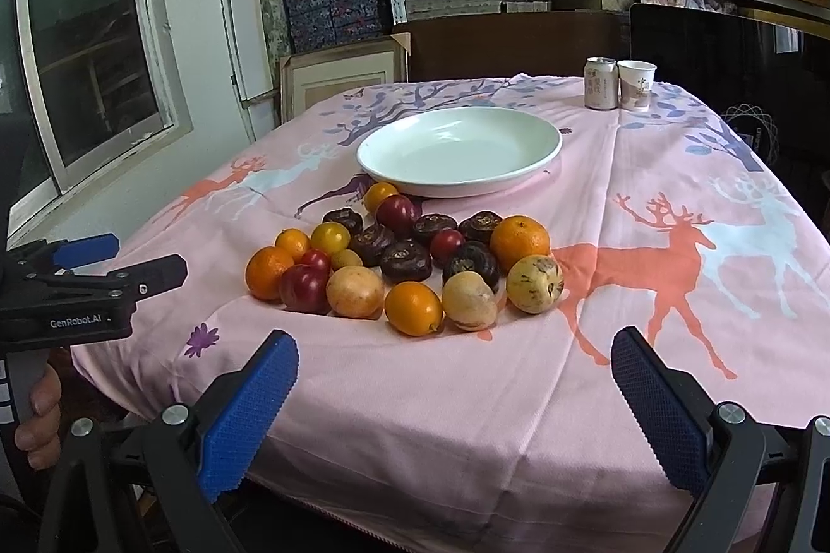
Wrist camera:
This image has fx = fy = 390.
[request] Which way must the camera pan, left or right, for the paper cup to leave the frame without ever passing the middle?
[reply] left
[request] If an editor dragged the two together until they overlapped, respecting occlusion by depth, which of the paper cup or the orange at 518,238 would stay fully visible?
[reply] the orange
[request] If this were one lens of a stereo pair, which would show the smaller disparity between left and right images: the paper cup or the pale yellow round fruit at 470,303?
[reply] the paper cup
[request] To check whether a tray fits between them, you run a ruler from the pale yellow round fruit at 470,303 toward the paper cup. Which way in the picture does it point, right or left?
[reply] right
